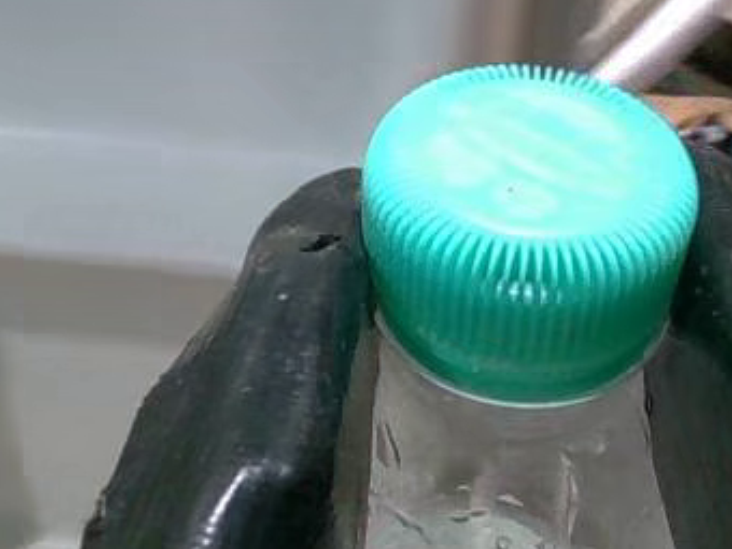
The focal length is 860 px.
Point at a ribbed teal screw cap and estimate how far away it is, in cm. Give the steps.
Position in the image: (530, 199)
Opposite edges: (364, 234), (690, 234)
Apparent span = 690 - 364 = 326 px
Real span: about 2.9 cm
Depth = focal length * real span / apparent span = 860 * 2.9 / 326 = 7.7 cm
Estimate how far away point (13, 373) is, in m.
0.467
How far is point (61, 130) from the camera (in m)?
0.367
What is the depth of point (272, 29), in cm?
34.3
